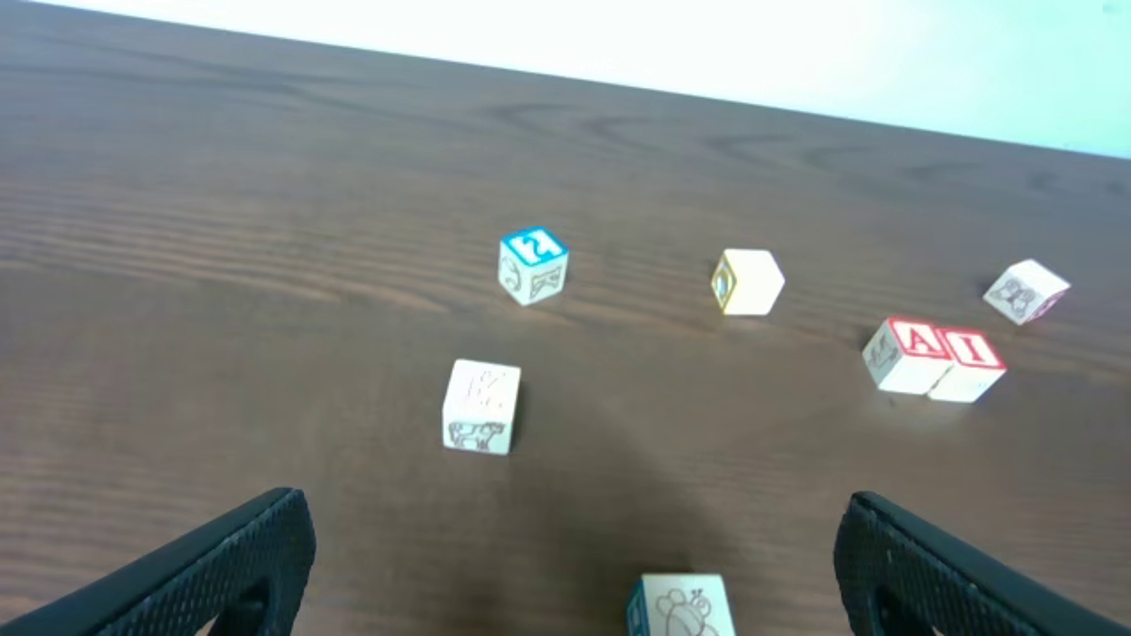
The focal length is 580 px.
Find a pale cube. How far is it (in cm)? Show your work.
Pixel: (1031, 288)
Edge pixels: (1006, 271), (1045, 309)
Apparent size = √((1045 − 1006)² + (309 − 271)²) = 54 px
Real size ≈ 3.4 cm
Distance from the camera = focal length × real size ÷ apparent size = 580 × 3.4 ÷ 54 = 36.5 cm
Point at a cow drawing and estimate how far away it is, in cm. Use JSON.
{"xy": [469, 433], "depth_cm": 25.2}
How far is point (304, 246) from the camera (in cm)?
34.3
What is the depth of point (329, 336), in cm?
29.8
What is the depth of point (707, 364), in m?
0.323
